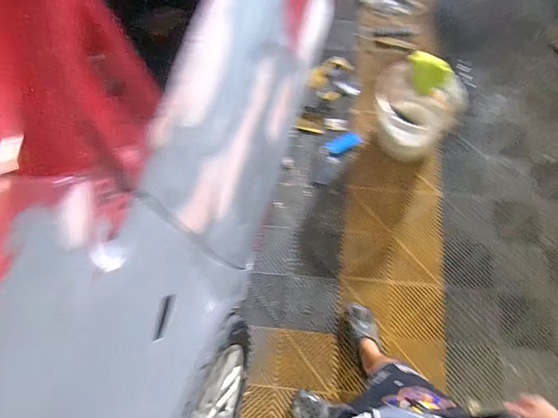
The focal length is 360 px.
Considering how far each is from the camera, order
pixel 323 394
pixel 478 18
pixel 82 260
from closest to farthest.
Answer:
pixel 82 260
pixel 323 394
pixel 478 18

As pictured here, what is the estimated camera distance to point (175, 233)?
0.606 m

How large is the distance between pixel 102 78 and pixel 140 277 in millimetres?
281

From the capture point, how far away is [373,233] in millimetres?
1385

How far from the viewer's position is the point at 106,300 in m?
0.507

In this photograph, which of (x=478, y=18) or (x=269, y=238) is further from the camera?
(x=478, y=18)

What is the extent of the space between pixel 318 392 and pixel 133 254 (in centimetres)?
94.0

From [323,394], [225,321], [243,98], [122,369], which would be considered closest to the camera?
[122,369]

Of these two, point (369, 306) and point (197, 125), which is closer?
point (197, 125)

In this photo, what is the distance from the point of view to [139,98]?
20.91 inches

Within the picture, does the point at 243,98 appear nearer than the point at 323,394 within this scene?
Yes

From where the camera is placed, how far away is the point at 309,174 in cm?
150.6

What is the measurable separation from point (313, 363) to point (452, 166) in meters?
0.930

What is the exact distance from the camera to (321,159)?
1512mm

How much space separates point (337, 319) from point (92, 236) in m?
0.982

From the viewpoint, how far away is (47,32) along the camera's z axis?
42.1cm

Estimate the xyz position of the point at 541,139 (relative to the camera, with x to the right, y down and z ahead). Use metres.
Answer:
(1.142, -0.304, 1.449)

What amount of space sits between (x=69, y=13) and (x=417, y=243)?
1.255 metres

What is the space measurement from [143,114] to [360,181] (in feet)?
3.434

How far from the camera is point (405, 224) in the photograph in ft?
4.498

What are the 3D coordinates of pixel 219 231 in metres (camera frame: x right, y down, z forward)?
(-0.119, 0.045, 0.732)

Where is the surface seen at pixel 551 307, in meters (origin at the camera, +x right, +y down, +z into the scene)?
(1.008, 0.366, 1.232)

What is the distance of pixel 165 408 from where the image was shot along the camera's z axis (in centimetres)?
63.7
